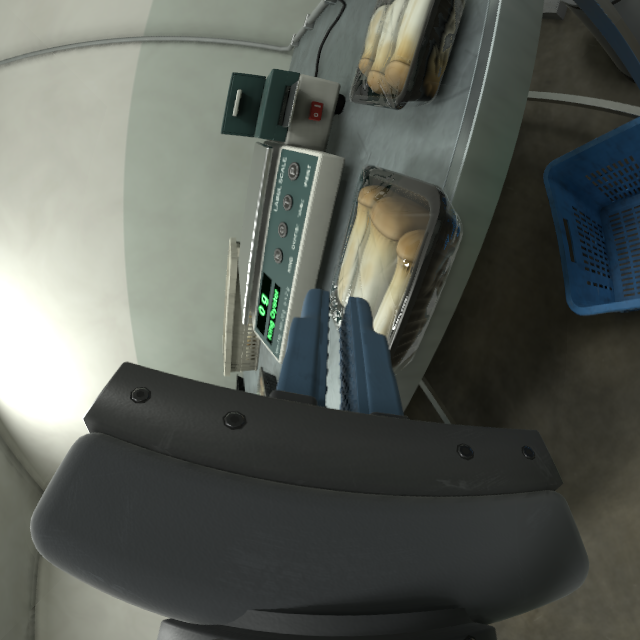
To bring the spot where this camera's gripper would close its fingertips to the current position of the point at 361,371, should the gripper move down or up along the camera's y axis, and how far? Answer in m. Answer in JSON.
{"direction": "down", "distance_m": 0.021}

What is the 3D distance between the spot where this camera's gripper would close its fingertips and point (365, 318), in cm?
2.5

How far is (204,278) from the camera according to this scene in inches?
49.69

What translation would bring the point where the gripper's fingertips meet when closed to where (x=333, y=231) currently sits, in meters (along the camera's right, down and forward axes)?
(0.010, -0.108, 0.237)

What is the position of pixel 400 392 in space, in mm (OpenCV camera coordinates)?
(73, 66, 274)

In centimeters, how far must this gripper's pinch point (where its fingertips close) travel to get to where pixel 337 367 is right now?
21.7

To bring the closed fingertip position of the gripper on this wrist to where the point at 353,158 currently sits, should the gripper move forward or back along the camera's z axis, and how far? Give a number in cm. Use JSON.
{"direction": "forward", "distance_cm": 18.1}

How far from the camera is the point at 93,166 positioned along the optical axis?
871 millimetres

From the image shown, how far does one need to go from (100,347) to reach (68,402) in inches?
21.75

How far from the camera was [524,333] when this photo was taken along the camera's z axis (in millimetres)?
899

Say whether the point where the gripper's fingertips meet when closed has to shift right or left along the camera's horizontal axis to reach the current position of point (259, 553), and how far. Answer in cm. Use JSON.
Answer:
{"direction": "left", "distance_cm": 1.6}

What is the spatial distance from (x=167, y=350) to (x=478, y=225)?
149.7 cm

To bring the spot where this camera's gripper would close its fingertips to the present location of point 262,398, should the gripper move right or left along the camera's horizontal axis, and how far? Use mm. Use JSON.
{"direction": "left", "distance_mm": 19}

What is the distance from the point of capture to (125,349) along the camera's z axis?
1.337 m

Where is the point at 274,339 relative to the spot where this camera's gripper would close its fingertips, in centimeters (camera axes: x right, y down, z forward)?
(-7.5, 3.3, 31.2)

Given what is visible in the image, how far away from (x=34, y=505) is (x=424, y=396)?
10.789ft

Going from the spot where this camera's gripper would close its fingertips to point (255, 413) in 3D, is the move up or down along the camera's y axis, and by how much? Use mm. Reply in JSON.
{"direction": "down", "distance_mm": 23}

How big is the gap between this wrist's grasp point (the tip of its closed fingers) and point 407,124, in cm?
19.1

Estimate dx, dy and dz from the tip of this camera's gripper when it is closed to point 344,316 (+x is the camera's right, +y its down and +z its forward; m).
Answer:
(0.004, 0.003, -0.008)

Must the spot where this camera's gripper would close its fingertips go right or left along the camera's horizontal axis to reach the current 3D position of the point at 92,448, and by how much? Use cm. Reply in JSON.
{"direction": "left", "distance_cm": 4.7}
